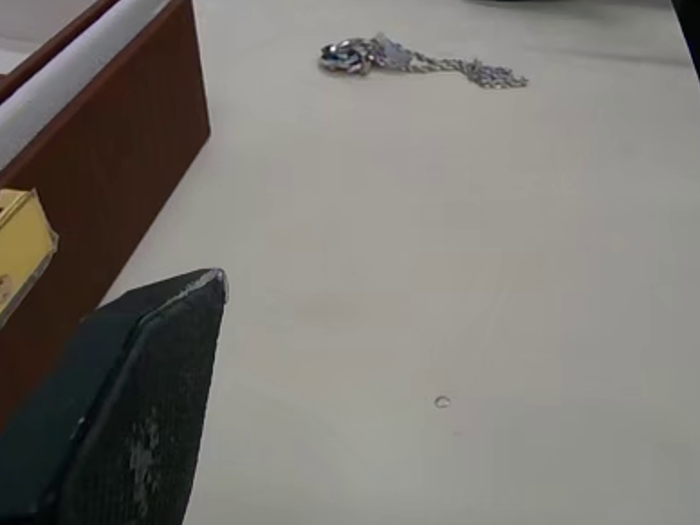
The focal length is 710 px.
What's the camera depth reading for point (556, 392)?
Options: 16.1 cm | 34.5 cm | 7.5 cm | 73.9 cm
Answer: 16.1 cm
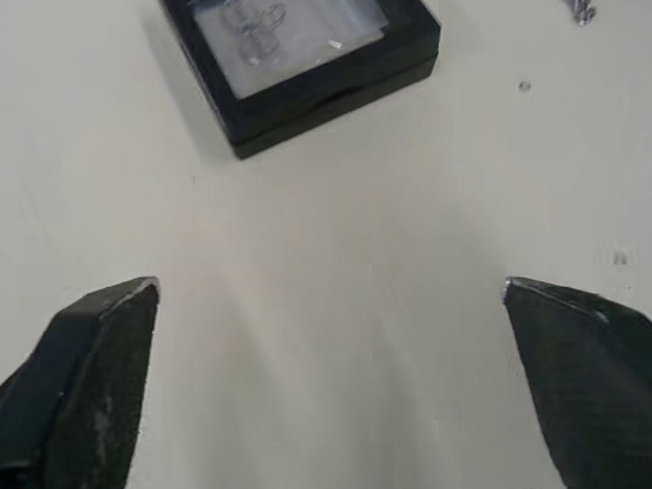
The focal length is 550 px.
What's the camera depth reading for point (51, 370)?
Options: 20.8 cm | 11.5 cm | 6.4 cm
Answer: 6.4 cm
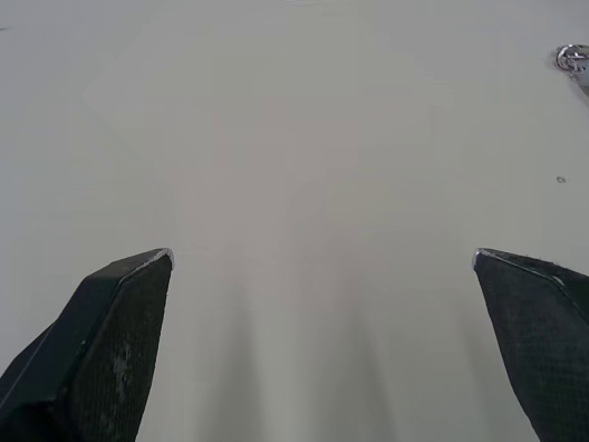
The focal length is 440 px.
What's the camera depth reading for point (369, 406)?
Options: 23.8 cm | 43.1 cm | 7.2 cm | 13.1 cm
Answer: 13.1 cm
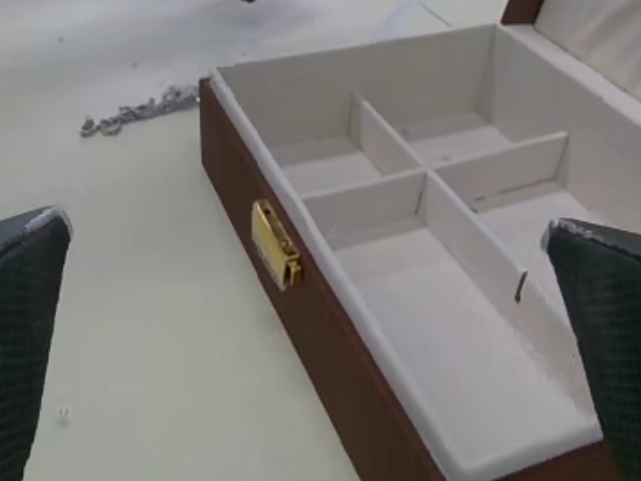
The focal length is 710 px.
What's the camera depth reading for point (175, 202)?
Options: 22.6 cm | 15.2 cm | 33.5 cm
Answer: 33.5 cm
